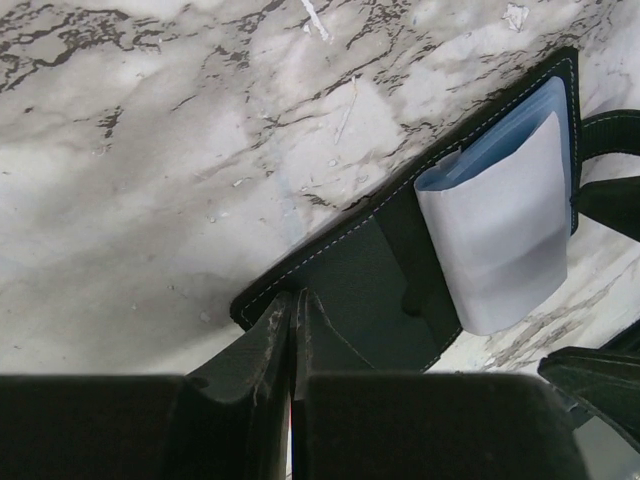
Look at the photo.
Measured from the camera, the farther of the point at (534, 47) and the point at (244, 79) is the point at (534, 47).
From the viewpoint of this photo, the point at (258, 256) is 14.0 centimetres away.
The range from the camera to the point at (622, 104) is 19.8 centimetres.
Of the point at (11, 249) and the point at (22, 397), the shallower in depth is the point at (22, 397).
